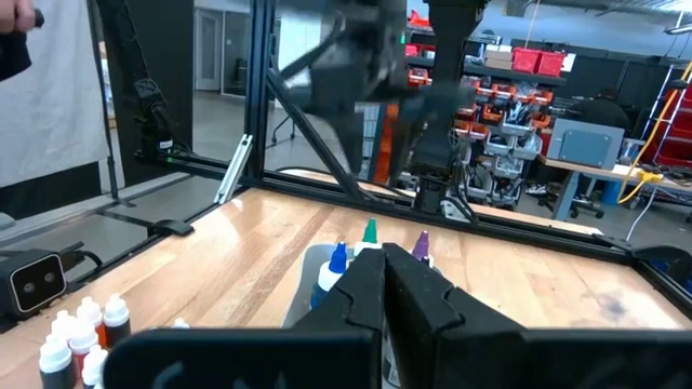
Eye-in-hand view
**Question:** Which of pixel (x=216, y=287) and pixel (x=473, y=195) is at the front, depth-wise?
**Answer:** Pixel (x=216, y=287).

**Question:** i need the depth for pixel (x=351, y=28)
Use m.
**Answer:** 0.30m.

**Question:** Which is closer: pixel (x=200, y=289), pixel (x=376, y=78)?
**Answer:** Pixel (x=376, y=78).

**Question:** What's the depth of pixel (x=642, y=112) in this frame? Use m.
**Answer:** 3.39m.

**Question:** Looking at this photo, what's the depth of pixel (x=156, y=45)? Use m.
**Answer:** 2.52m.

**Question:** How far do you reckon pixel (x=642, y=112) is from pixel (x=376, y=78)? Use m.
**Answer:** 4.27m.

